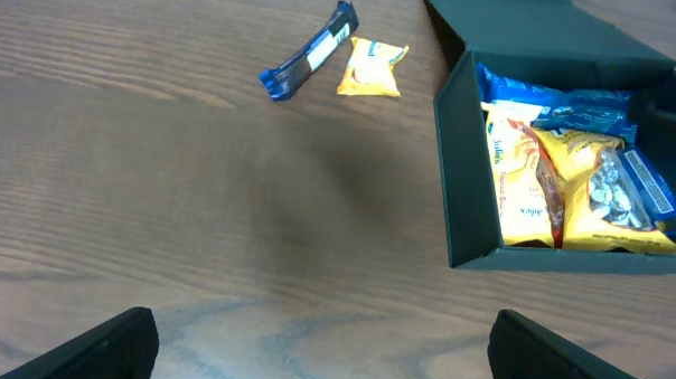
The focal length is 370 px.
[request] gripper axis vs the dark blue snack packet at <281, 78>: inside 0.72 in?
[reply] nope
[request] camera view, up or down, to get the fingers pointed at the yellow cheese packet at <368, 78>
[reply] up
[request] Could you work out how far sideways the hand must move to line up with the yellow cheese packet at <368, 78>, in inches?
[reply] right by 1.9
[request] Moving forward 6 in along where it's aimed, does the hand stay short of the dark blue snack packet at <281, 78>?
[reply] yep
